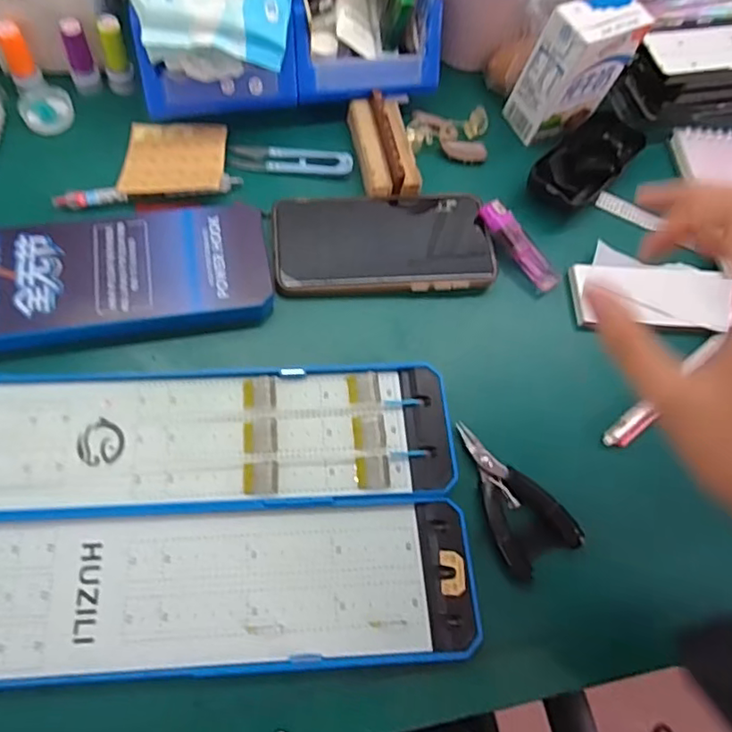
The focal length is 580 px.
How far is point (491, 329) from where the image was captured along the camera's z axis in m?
0.445

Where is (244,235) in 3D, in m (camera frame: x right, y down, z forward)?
(-0.092, -0.097, 0.412)

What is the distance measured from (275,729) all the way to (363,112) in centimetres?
43.9

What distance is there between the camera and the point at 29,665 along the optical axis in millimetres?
315

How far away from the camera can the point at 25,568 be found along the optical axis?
0.328 meters

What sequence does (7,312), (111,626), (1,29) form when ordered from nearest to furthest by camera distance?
(111,626), (7,312), (1,29)

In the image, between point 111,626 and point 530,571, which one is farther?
point 530,571

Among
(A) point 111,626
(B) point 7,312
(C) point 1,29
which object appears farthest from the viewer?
(C) point 1,29

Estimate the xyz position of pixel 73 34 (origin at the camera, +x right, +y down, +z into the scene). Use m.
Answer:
(-0.235, -0.265, 0.424)

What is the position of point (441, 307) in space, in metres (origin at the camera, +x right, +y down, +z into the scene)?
(0.053, -0.046, 0.443)

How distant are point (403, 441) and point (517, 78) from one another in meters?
0.331

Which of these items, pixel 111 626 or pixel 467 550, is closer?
pixel 111 626

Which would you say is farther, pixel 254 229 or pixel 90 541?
pixel 254 229

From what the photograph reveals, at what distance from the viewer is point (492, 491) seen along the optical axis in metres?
0.389

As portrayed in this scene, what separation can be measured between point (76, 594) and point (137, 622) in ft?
0.129

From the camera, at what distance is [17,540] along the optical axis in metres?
0.332

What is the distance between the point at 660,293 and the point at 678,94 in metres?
0.210

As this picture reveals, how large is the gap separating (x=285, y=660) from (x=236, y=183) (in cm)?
33.6

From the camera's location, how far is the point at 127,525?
34.7 cm

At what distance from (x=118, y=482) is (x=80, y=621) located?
7.8 centimetres

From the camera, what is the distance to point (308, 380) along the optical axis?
1.293 ft

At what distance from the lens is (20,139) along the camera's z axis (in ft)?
1.495

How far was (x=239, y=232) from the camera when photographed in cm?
41.3
